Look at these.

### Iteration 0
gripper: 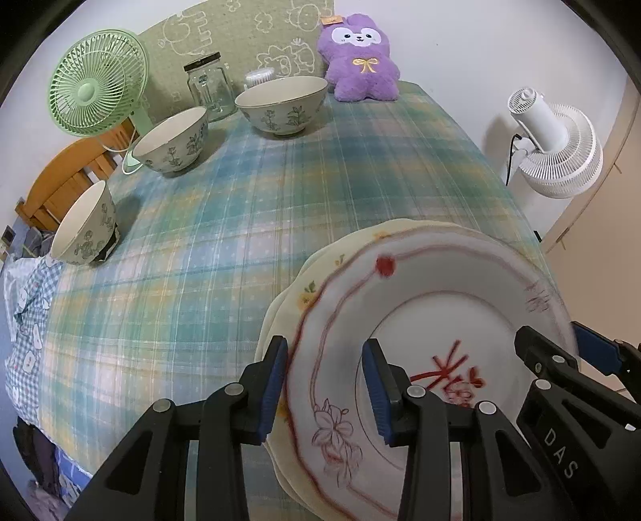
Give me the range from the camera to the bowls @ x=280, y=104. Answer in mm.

Roughly 226mm from the viewpoint.

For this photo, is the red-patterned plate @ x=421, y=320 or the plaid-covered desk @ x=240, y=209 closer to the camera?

The red-patterned plate, I think.


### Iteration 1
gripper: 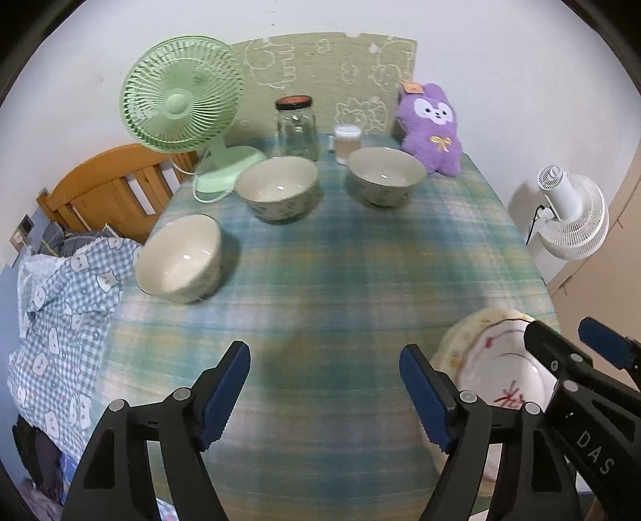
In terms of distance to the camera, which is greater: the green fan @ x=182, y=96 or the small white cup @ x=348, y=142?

The farther one is the small white cup.

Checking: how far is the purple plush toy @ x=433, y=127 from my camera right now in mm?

The camera is 386mm from the purple plush toy @ x=433, y=127.

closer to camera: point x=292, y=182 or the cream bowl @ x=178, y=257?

The cream bowl @ x=178, y=257 sits closer.

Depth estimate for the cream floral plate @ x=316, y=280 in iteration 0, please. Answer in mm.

Estimated at 140mm.


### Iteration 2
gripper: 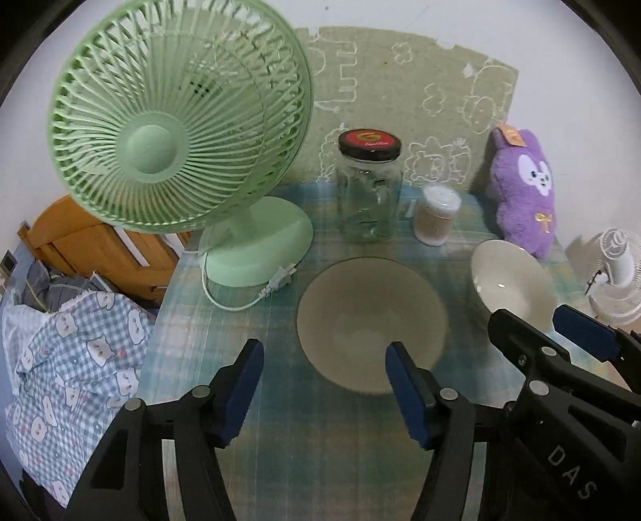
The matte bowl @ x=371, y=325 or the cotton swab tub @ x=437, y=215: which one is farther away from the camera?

The cotton swab tub, it's more distant.

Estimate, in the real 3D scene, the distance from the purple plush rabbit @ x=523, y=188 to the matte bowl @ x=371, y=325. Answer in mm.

Roughly 311mm in a straight line.

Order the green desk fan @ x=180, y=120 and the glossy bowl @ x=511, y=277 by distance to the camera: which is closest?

Closer: the green desk fan


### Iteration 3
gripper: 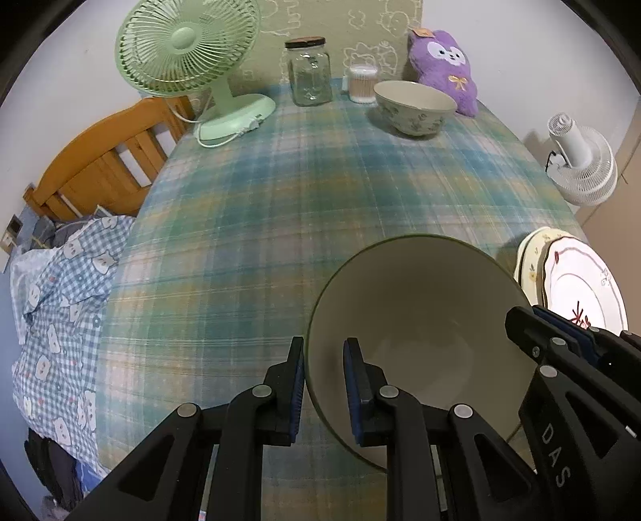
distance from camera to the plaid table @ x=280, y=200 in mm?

268mm.

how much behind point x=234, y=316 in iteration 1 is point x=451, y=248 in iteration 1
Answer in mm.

Just about 47mm.


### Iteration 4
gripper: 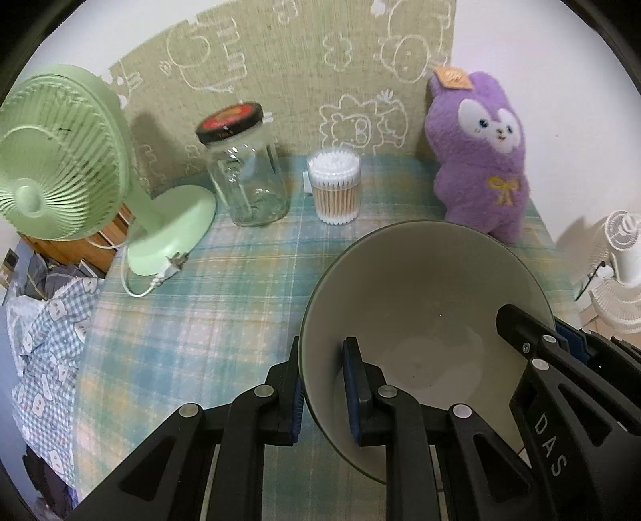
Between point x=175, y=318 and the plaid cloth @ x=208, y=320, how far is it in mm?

Around 49mm, point to point.

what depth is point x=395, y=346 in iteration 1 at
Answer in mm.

260mm from the camera.

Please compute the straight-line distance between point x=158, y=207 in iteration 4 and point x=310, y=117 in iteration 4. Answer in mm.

It comes to 274mm.

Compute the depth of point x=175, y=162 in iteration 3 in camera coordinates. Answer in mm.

Depth: 341mm.

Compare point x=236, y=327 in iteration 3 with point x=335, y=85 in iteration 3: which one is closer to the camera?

That's point x=236, y=327 in iteration 3.

